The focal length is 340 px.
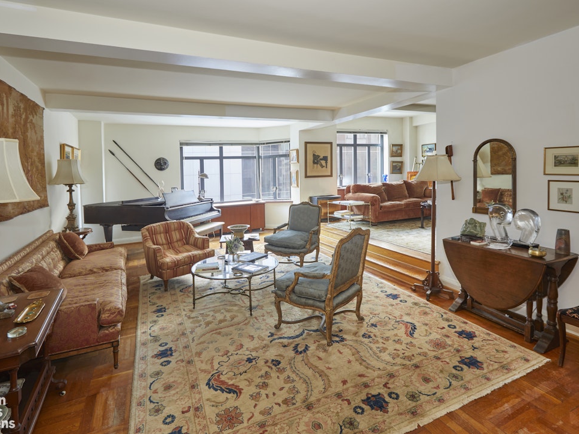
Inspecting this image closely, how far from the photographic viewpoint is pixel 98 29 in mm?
2377

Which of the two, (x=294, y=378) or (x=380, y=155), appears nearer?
(x=294, y=378)

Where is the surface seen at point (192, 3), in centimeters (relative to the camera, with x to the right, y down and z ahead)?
(-62, -136, 220)

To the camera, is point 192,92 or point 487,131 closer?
point 487,131

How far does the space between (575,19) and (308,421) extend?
3415mm

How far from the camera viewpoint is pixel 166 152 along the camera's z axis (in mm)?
7509

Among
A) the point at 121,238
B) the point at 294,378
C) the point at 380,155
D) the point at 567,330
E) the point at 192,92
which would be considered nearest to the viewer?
the point at 294,378

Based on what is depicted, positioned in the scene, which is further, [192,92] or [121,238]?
[121,238]

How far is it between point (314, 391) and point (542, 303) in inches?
80.0

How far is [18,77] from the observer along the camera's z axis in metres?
3.55

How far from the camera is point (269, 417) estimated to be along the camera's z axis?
2.03 meters

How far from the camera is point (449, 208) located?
3.95m

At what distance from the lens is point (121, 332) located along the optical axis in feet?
10.7

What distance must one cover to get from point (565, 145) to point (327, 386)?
2731mm

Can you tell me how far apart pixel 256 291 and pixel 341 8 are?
3038 mm

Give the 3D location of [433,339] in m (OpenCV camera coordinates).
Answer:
(1.21, 1.03, 2.87)

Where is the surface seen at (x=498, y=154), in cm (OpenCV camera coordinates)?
(206, -61, 335)

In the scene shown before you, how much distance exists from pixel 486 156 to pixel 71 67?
14.0 feet

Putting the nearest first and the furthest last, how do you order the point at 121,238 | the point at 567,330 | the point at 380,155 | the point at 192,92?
the point at 567,330 → the point at 192,92 → the point at 121,238 → the point at 380,155

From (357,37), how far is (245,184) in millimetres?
6112

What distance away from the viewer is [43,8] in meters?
2.24

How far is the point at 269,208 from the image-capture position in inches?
330

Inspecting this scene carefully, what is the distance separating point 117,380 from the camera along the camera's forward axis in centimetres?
246
